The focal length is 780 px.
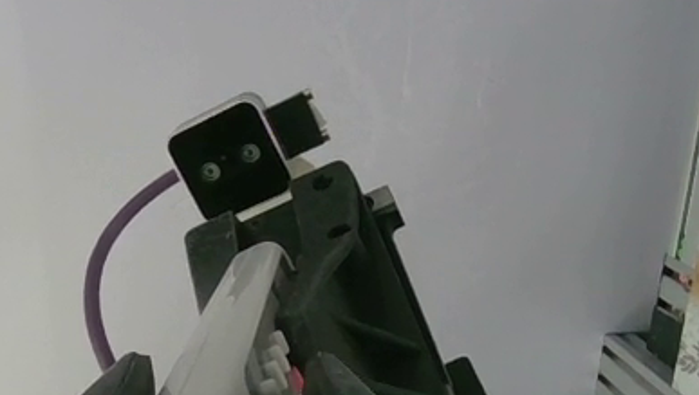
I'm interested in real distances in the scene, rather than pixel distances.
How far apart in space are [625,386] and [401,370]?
56.8 cm

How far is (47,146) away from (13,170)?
0.119ft

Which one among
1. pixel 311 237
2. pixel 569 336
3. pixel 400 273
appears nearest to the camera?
pixel 311 237

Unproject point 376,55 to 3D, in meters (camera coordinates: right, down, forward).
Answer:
(0.019, -0.116, 0.667)

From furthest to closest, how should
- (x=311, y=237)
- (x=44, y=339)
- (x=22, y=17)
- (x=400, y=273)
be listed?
(x=44, y=339)
(x=22, y=17)
(x=400, y=273)
(x=311, y=237)

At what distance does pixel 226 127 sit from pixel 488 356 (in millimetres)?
522

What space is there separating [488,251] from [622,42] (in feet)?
0.678

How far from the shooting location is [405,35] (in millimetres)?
668

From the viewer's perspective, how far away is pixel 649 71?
0.716 meters

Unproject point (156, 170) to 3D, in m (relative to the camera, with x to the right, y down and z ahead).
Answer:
(-0.166, -0.023, 0.655)

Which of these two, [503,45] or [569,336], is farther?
[569,336]

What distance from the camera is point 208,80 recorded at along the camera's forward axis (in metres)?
0.644

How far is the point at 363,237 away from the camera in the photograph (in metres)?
0.271

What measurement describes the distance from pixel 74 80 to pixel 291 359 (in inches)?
19.96

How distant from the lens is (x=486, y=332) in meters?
0.758

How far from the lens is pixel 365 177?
0.693 metres

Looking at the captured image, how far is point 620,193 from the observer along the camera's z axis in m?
0.743

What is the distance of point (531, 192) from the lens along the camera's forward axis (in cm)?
72.6

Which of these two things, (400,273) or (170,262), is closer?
(400,273)

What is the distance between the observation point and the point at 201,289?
26.1 centimetres

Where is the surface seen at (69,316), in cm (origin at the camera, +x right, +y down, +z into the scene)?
(-25.3, 10.7, 67.2)

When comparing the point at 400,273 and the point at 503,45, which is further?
the point at 503,45

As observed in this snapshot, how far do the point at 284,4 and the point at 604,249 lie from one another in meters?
0.368
